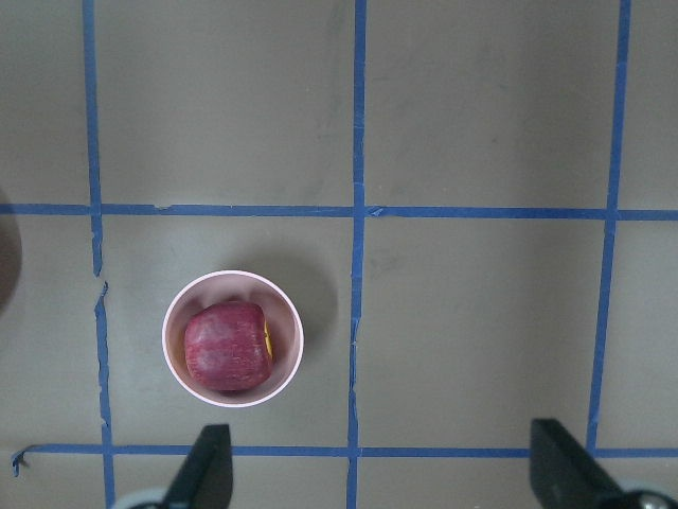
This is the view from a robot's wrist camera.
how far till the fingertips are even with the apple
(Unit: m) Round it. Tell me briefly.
0.23 m along the approach axis.
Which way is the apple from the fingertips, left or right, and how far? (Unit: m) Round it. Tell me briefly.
0.10 m to the left, more or less.
